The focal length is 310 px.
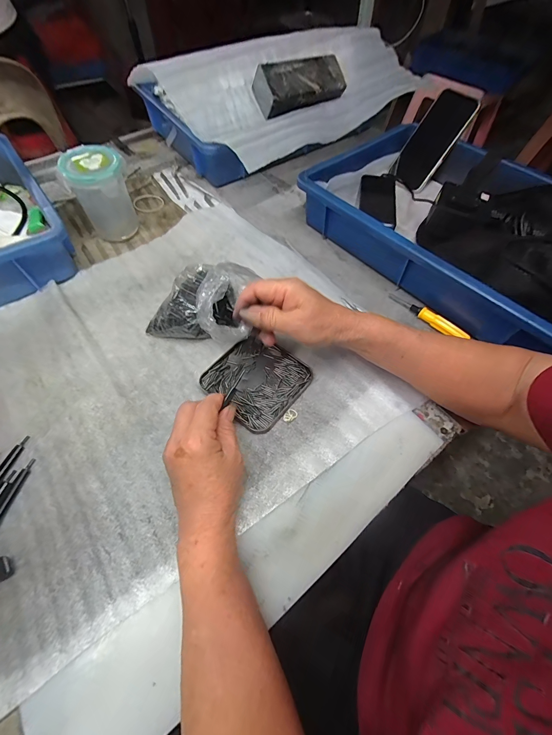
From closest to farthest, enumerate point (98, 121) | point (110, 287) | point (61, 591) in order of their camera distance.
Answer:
point (61, 591)
point (110, 287)
point (98, 121)

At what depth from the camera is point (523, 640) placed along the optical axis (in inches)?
7.24

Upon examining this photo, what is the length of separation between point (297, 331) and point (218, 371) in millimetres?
124

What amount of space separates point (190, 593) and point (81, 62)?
8.146ft

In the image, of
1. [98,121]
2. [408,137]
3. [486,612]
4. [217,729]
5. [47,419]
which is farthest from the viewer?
[98,121]

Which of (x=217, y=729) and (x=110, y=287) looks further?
(x=110, y=287)

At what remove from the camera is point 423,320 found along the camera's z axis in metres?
0.416

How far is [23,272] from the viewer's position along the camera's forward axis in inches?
15.44

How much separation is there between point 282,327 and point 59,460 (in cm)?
26.2

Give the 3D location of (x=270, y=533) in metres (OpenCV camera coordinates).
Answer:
(-0.005, 0.151, 0.281)

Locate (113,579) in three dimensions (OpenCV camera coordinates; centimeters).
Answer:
(-13.7, 17.9, 26.1)

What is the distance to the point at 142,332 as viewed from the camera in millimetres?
398

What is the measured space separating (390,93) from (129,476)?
799 mm

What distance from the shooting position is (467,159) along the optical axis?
20.11 inches

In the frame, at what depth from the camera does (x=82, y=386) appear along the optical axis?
349mm

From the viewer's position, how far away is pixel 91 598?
0.833ft

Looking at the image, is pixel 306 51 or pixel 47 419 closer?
pixel 47 419

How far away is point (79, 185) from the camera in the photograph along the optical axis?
404 millimetres

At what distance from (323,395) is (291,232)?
301 millimetres

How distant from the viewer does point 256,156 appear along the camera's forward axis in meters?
0.468

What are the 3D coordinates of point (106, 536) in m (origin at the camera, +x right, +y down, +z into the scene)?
(-0.152, 0.152, 0.278)

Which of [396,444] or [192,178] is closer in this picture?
[396,444]

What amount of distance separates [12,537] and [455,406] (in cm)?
44.5
